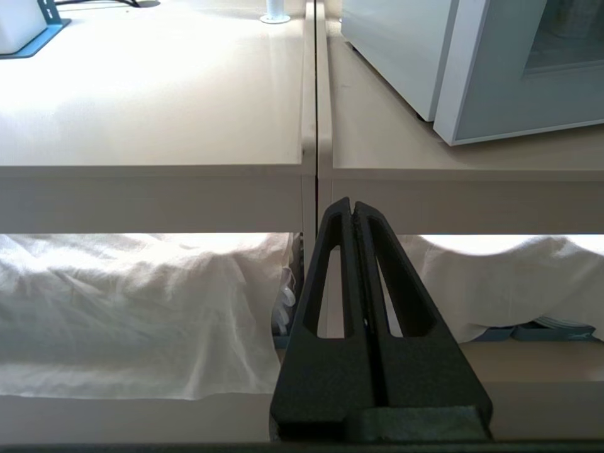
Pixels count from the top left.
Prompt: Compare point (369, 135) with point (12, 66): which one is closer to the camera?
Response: Point (369, 135).

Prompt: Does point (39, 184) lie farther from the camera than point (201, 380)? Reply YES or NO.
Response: NO.

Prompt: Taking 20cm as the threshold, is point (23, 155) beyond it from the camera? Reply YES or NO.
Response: YES.

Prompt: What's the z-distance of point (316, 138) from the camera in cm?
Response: ~41.7cm.

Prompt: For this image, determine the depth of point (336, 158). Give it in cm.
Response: ~43.4cm.

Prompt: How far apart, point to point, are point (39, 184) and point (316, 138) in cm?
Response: ~29.7cm.

